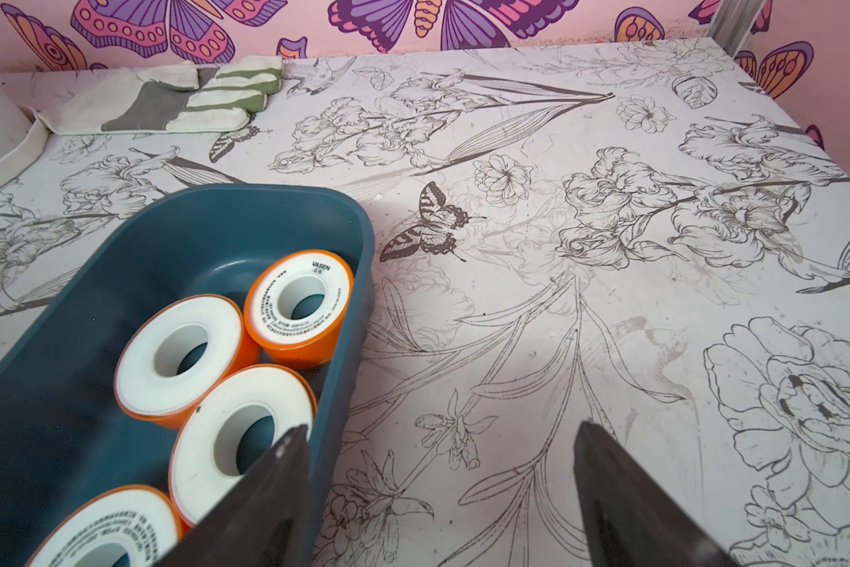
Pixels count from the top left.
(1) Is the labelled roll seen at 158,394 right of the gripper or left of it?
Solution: left
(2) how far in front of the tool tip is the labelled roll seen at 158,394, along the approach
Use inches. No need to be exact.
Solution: 3
